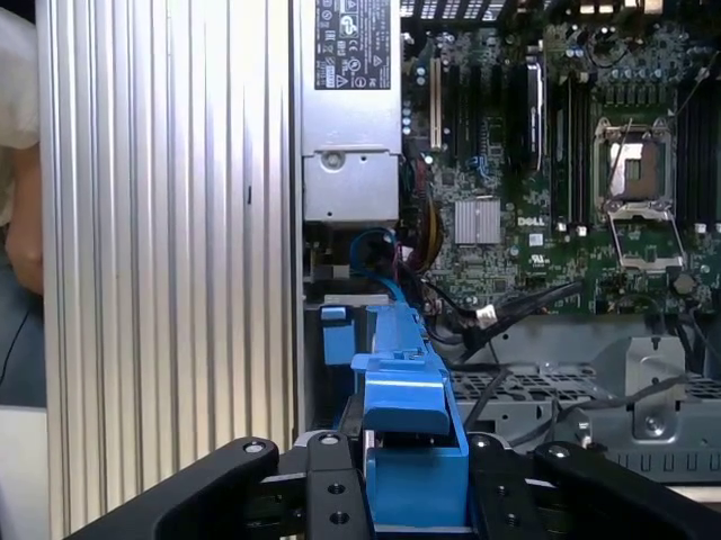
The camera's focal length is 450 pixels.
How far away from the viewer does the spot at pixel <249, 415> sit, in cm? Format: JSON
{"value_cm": 46.9}
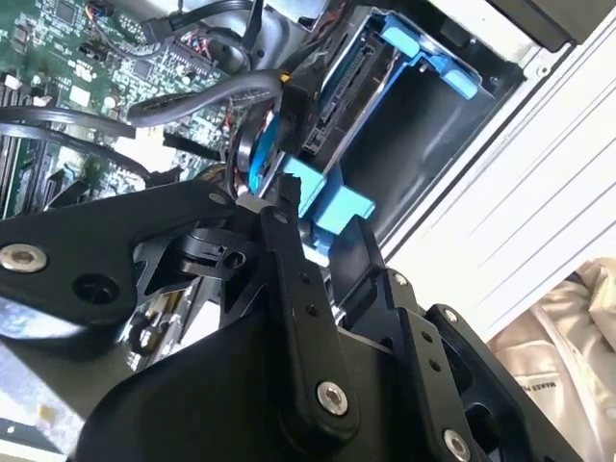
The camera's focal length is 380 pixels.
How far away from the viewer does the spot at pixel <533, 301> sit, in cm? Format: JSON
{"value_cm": 44.5}
